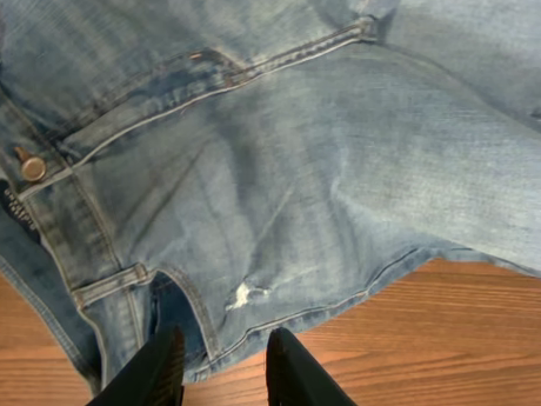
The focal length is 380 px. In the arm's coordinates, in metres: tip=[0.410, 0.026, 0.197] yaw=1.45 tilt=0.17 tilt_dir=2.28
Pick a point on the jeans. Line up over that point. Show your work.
Jeans: pixel (205, 159)
Going straight down, the gripper lands at: (195, 164)
Offset right in the image ~ 0.007 m
Offset up in the image ~ 0.004 m
Image right, in the arm's axes = (cos(yaw), sin(yaw)) = (cos(1.45), sin(1.45)) = (0.121, 0.993)
Image up, in the arm's axes = (-sin(yaw), cos(yaw)) = (-0.993, 0.121)
Move = offset right * image right + offset up * image up = 0.007 * (0.121, 0.993) + 0.004 * (-0.993, 0.121) = (-0.003, 0.007) m
New position = tip + move = (0.410, 0.026) + (-0.003, 0.007) = (0.407, 0.033) m
Length of the move = sqrt((-0.003)**2 + 0.007**2) = 0.008 m
Already lined up (within 0.02 m)? 0.008 < 0.02, so yes
